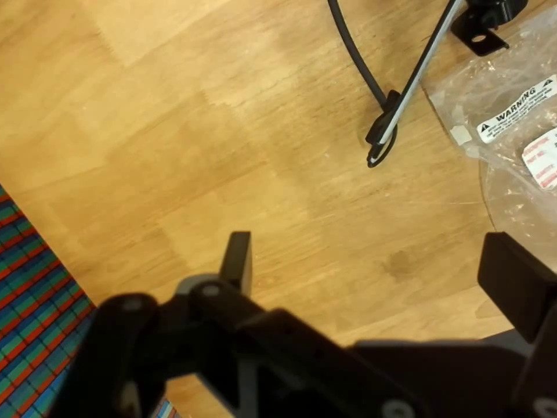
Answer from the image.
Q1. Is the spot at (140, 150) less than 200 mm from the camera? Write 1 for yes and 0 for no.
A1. 0

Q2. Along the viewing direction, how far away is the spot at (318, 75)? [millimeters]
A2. 419

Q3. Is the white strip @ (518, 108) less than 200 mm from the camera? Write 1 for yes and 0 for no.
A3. 0

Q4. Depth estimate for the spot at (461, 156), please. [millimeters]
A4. 421

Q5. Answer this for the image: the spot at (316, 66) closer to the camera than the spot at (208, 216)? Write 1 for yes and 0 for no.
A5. 1

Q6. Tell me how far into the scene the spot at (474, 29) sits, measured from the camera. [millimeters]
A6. 375

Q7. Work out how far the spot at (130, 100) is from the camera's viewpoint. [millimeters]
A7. 461

